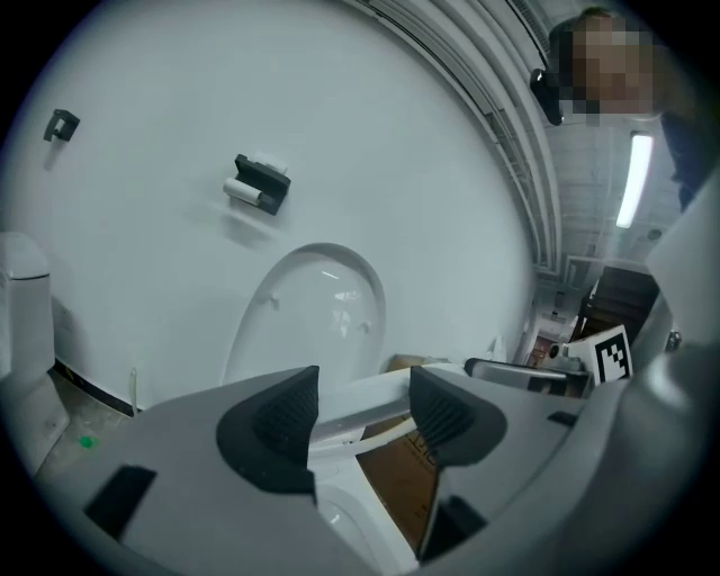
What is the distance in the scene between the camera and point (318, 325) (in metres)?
0.399

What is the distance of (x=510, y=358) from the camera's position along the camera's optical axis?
8.714 feet

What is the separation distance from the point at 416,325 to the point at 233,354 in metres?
0.836

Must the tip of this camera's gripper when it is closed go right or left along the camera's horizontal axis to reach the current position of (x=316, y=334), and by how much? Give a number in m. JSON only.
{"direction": "left", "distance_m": 0.121}

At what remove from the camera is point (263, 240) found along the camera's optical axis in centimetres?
48.6

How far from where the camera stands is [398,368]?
2.586ft

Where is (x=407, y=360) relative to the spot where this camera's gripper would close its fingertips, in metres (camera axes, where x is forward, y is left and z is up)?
(0.703, -0.220, -0.324)

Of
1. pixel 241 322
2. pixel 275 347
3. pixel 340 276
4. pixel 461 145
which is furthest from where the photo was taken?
pixel 461 145

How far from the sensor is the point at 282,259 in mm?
322

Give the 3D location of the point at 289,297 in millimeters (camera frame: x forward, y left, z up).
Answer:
(359, 163, -24)

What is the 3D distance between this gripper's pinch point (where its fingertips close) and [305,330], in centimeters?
31.0

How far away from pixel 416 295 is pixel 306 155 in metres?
0.784

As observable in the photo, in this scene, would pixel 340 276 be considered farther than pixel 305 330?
Yes

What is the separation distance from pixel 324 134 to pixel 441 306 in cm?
105.0

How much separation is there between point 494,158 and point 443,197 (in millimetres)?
1163

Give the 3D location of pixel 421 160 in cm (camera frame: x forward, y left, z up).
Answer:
(73.7, -30.2, 65.8)

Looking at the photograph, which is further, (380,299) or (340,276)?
(380,299)

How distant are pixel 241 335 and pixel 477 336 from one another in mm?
1751

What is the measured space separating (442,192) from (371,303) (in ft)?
2.660

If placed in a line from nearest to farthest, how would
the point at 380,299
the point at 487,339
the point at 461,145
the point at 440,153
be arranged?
the point at 380,299, the point at 440,153, the point at 461,145, the point at 487,339

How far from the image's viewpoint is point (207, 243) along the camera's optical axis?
0.401 metres

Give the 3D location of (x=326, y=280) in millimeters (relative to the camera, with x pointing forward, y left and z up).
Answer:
(411, 89, 15)

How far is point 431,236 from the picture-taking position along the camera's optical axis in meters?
0.845

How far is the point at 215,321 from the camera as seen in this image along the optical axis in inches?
17.45

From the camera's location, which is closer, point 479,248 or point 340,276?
point 340,276

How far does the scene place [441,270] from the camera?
0.928 meters

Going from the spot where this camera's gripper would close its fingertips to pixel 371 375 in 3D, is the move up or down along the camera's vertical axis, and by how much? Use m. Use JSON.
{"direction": "down", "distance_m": 0.198}
